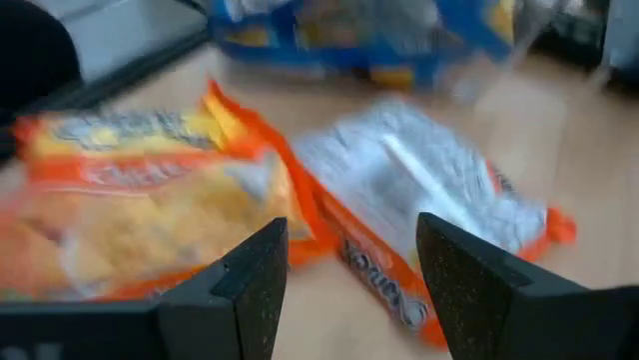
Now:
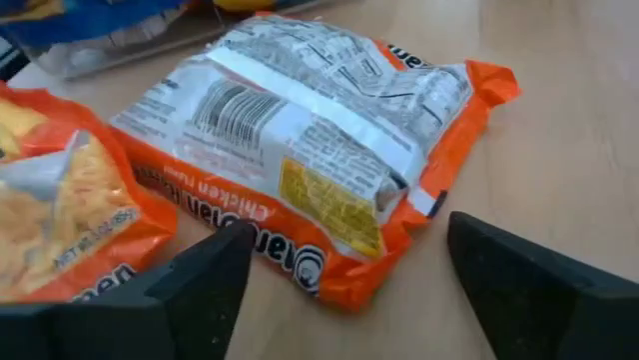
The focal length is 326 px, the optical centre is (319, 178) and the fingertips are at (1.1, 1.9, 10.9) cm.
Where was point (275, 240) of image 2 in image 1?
[389, 284]
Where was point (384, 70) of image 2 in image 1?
[489, 191]
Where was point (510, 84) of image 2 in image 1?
[571, 234]
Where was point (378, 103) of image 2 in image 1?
[486, 219]
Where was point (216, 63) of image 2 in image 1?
[386, 146]
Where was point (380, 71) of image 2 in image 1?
[487, 191]
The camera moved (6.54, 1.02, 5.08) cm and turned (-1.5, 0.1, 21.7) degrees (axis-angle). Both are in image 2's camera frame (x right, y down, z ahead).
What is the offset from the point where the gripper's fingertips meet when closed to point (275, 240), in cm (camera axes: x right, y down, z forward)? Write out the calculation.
Same point in image 1: (389, 284)
Lens distortion: small
Corrected for the turn = (389, 284) rotated by (1.5, -0.1, -21.7) degrees = (420, 242)
Parallax in x = 420 − 275 = 145 px
Pixels from centre = 420 − 319 = 101 px
Depth = (focal length × move right − pixels from centre × move ahead) / parallax = (326 × 6.54 − 101 × 5.08) / 145 = (2132.04 − 513.08) / 145 = 1618.96 / 145 = 11.2 cm
Right of the camera = (x − centre x) × depth / focal length = (275 − 319) × 11.2 / 326 = -1.5 cm
Down from the camera = (y − centre y) × depth / focal length = (240 − 178) × 11.2 / 326 = 2.1 cm
From the fingertips = (right, down, depth) − fingertips = (-1.5, 2.1, 11.2) − (1.1, 1.9, 10.9) = (-2.6, 0.2, 0.3) cm
If I closed now, would that point be between the fingertips? maybe
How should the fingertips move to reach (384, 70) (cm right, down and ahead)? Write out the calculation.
Same point in image 1: (489, 191)
Lens distortion: small
Corrected for the turn = (489, 191) rotated by (1.5, -0.1, -21.7) degrees = (480, 119)
Parallax in x = 480 − 384 = 96 px
Pixels from centre = 480 − 319 = 161 px
Depth = (focal length × move right − pixels from centre × move ahead) / parallax = (326 × 6.54 − 161 × 5.08) / 96 = (2132.04 − 817.88) / 96 = 1314.16 / 96 = 13.7 cm
Right of the camera = (x − centre x) × depth / focal length = (384 − 319) × 13.7 / 326 = 2.7 cm
Down from the camera = (y − centre y) × depth / focal length = (70 − 178) × 13.7 / 326 = -4.5 cm
From the fingertips = (right, down, depth) − fingertips = (2.7, -4.5, 13.7) − (1.1, 1.9, 10.9) = (1.6, -6.4, 2.8) cm
If I closed now, would that point be between the fingertips? no
